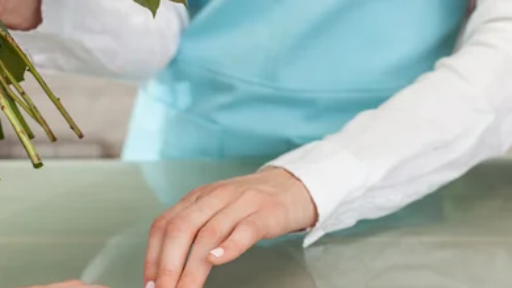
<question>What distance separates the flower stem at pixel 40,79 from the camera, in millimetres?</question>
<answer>999</answer>
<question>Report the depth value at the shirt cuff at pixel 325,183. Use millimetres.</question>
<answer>1162</answer>
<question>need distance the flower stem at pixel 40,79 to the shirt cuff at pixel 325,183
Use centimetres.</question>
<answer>27.4</answer>
